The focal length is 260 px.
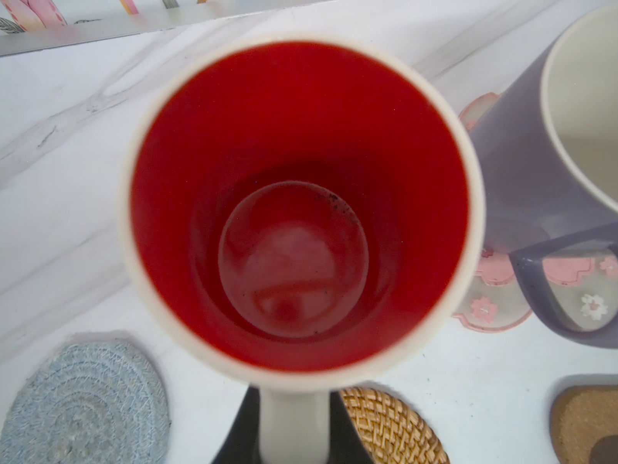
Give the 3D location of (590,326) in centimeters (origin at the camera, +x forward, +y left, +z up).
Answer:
(16.6, -16.5, -5.1)

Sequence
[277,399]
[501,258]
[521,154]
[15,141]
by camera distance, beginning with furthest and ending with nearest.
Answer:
[15,141] → [501,258] → [521,154] → [277,399]

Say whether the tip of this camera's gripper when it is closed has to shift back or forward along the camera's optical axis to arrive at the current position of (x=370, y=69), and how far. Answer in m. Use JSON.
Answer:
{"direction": "back", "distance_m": 0.027}

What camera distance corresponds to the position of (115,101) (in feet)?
0.66

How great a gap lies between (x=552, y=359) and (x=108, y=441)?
10.60 inches

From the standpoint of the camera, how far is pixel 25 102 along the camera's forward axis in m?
0.20

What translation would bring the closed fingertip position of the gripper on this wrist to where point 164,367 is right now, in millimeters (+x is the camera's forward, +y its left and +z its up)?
(70, 87, -33)

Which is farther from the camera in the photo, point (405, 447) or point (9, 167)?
point (9, 167)

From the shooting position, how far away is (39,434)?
0.15 m

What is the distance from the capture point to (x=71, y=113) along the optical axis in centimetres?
20.0

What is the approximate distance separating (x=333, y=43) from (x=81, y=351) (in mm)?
216

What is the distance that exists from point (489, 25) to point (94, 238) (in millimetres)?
335

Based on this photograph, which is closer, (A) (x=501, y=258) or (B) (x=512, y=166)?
(B) (x=512, y=166)

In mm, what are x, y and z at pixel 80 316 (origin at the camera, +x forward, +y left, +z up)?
(171, 159, -54)

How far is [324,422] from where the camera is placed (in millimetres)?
63

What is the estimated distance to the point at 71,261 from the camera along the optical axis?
178 mm

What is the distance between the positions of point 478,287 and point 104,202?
26.6 centimetres

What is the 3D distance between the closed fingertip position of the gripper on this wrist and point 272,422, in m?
0.03

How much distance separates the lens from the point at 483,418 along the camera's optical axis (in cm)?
15.9

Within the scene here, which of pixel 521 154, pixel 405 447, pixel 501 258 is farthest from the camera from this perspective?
pixel 501 258

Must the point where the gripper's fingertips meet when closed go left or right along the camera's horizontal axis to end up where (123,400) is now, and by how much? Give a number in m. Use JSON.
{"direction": "left", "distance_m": 0.109}

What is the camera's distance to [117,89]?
20.4cm

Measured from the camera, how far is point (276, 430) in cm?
6.2

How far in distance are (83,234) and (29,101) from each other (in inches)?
5.10

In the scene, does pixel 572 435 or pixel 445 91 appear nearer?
pixel 572 435

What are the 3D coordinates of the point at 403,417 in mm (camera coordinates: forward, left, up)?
(156, -53, -99)
